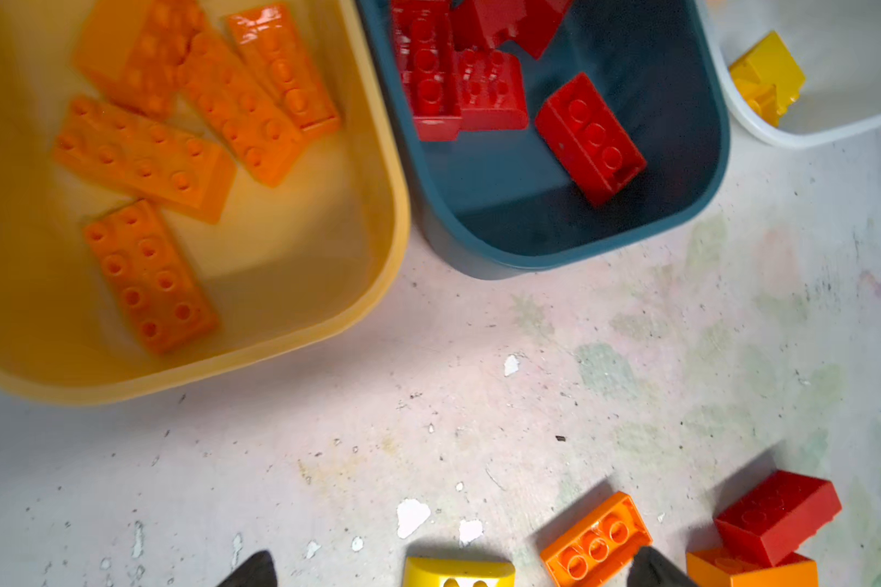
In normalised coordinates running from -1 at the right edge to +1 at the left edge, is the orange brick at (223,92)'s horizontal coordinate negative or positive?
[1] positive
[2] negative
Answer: [1]
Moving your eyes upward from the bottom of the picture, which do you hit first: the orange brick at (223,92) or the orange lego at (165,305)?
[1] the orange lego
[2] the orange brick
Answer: [1]
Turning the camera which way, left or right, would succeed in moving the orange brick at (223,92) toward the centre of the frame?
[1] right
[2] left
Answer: [2]
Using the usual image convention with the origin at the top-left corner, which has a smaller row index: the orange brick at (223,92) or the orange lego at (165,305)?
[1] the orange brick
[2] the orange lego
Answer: [1]
